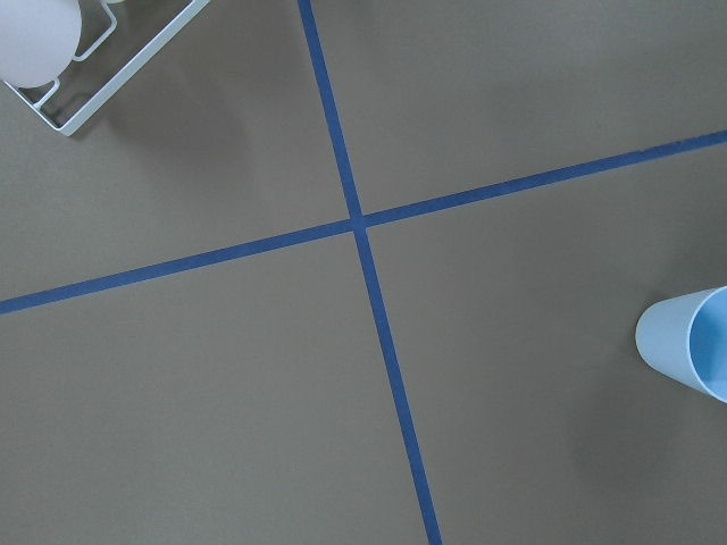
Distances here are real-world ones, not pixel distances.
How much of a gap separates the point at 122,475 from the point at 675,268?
0.460m

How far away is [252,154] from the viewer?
0.415 meters

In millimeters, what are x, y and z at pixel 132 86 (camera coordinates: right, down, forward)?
(-182, -149, 415)

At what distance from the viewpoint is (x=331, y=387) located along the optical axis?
1.343 ft

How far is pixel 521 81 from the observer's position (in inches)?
16.56

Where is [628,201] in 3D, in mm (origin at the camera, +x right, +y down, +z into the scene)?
(210, -59, 418)

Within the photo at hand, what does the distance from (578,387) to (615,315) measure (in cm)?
6.4

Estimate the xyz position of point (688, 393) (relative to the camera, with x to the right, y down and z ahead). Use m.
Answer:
(0.255, 0.093, 0.414)

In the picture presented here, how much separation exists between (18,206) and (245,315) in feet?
0.645

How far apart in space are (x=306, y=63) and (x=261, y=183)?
10.2cm

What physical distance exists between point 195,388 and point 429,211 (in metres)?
0.228

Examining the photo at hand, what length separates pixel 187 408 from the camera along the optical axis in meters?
0.407

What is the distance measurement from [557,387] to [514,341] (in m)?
0.049

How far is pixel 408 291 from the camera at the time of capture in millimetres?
413

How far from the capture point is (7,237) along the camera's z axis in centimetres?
40.9

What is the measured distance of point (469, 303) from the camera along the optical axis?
413 millimetres

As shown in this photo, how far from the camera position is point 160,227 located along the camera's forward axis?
0.412 metres

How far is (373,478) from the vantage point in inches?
16.04
